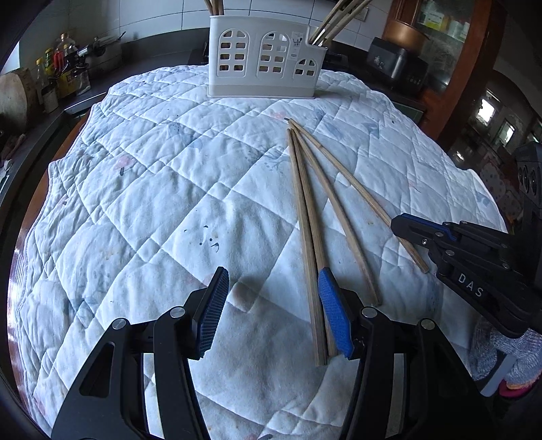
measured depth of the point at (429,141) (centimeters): 35
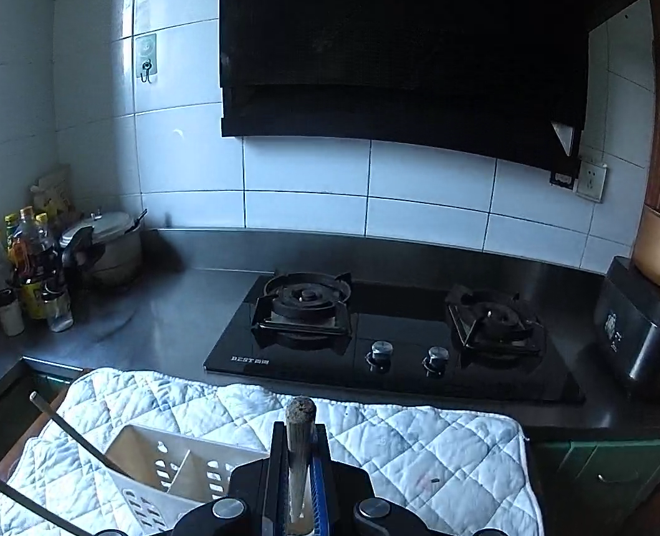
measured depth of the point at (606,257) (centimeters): 95
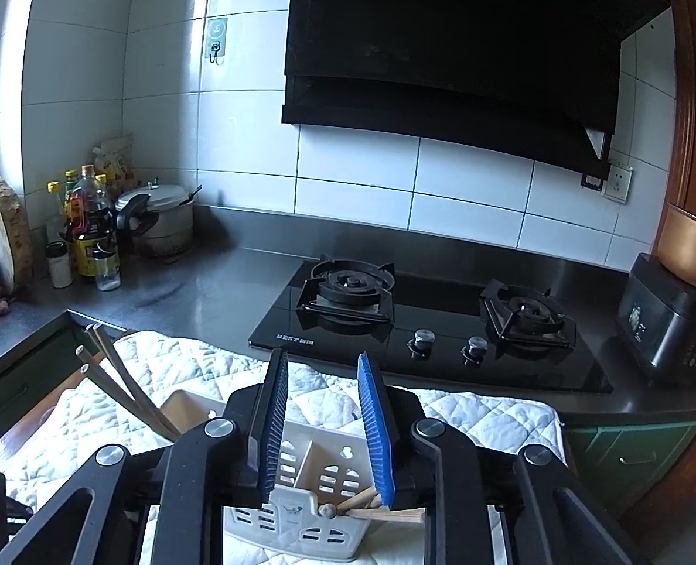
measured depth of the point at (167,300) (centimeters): 73
